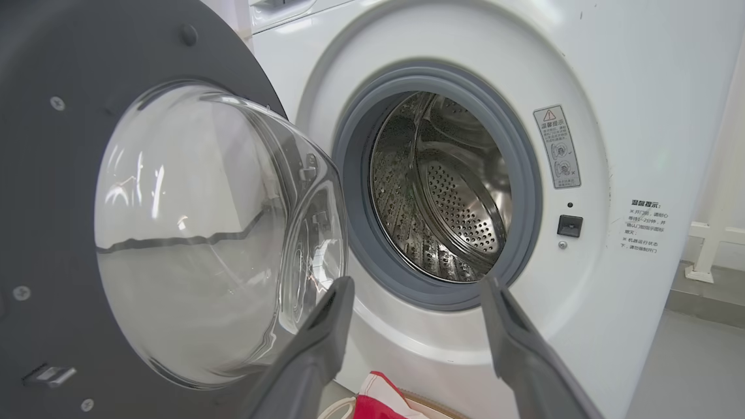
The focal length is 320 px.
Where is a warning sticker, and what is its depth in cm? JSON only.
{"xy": [551, 119], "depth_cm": 30.6}
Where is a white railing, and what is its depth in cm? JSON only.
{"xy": [716, 232], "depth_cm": 84.7}
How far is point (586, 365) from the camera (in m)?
0.344
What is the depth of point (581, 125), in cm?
29.1
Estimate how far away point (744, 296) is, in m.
0.888
